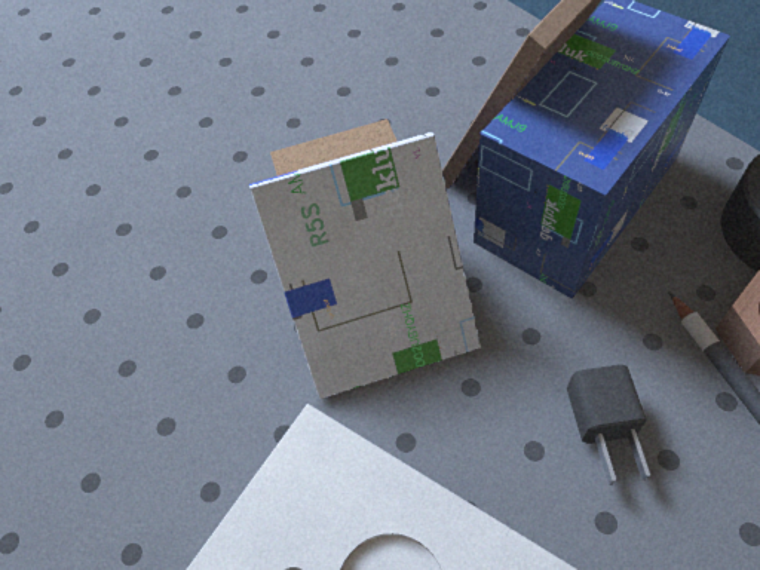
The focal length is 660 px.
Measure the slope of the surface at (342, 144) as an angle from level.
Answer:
0°
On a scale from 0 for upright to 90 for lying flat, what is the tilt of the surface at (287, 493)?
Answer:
90°
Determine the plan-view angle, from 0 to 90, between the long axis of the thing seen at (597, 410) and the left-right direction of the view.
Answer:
83°
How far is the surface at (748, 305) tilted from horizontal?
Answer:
0°
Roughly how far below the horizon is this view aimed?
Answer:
58°
